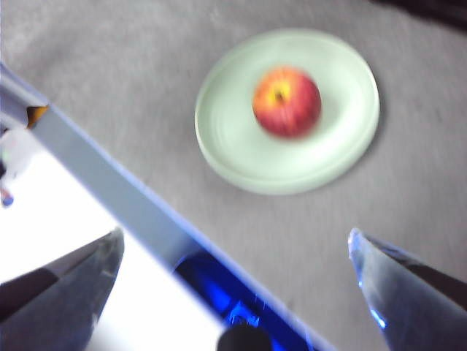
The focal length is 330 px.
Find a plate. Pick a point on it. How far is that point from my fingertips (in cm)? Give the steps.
Where the fingertips would meet: pixel (239, 238), depth ≈ 13.4 cm
Plate: pixel (233, 146), depth ≈ 38.7 cm
Forward = object depth − fingertip depth = 38.7 − 13.4 = 25.3 cm
Right of the fingertips ≈ -0.6 cm
Down from the fingertips ≈ -5.9 cm
Straight-line distance = √(forward² + right² + down²) = √(25.3² + (-0.6)² + (-5.9)²) = 26.0 cm
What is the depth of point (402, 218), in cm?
31.5
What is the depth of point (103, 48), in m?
0.498
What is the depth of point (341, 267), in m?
0.314
